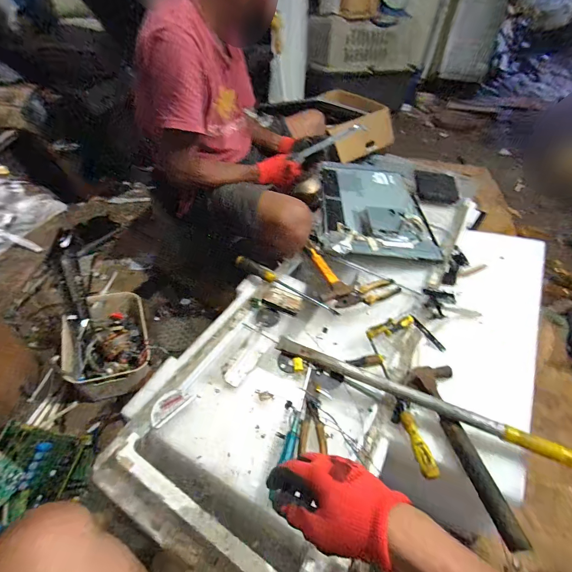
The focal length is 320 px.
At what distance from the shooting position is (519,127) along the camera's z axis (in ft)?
6.037

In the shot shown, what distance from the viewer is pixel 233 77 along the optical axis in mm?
985

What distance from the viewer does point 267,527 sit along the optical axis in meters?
0.481

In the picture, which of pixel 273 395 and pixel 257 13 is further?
pixel 257 13

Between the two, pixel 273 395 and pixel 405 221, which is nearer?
pixel 273 395

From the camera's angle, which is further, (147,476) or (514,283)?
(514,283)

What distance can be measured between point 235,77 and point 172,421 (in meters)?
0.997

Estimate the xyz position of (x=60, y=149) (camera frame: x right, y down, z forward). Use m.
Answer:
(-1.088, -0.657, 1.518)

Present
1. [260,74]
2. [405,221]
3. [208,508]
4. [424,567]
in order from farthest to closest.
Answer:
1. [260,74]
2. [405,221]
3. [208,508]
4. [424,567]

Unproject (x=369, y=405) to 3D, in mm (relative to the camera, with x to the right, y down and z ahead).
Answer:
(165, 234, 620)

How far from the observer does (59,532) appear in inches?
13.55

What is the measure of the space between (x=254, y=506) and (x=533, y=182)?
2059 millimetres

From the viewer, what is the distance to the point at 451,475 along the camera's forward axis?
21.35 inches

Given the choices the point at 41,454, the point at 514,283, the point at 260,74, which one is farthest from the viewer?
the point at 260,74

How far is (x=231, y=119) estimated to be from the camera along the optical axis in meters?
1.001

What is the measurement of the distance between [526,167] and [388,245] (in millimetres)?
1460

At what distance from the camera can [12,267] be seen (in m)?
0.564

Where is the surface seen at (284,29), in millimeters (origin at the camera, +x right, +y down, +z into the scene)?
(-9, -1494, 1835)

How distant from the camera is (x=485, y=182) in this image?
169.5cm

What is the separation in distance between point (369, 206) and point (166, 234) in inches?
28.36

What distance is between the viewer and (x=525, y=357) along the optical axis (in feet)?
2.175

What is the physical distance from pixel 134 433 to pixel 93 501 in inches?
14.15

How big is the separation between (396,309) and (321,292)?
188mm
